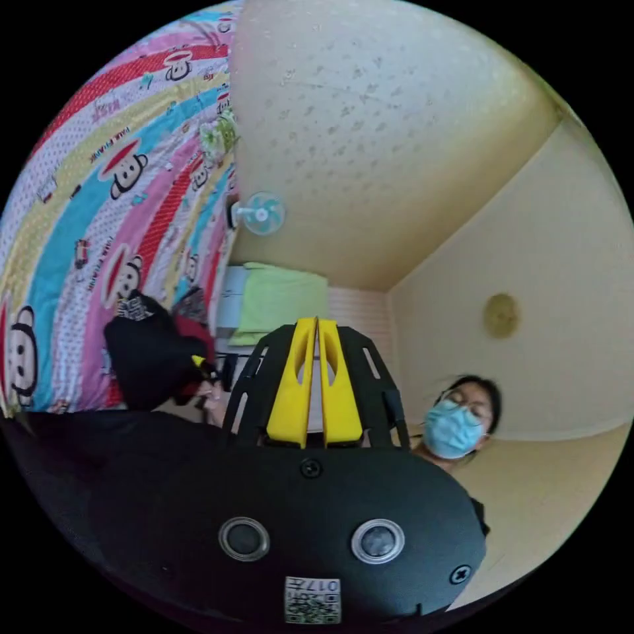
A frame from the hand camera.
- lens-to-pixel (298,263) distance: 2.15 metres
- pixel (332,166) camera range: 1.11 metres
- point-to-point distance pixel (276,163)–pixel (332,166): 0.42 metres
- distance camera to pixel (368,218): 1.56 metres
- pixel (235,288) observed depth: 1.96 metres
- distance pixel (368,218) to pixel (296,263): 0.98 metres
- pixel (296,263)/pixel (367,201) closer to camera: pixel (367,201)
